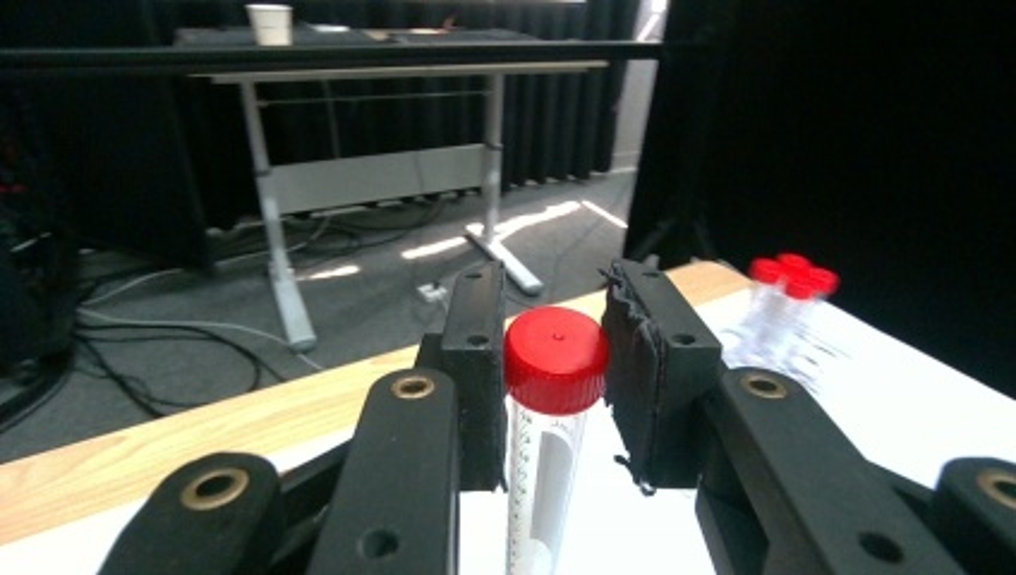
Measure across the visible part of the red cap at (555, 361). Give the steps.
True size ≈ 2.0 cm
Edges: (555, 307), (555, 415)
Size in the image = 415 - 307 = 108 px
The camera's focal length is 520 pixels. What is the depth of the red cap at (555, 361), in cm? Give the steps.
Depth = focal length · true size / size in the image = 520 · 2.0 / 108 = 9.6 cm
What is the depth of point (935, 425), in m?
0.433
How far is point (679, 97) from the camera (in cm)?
142.1
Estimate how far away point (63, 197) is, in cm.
159.2
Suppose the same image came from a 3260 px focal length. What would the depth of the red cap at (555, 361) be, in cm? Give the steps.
Depth = focal length · true size / size in the image = 3260 · 2.0 / 108 = 60.4 cm
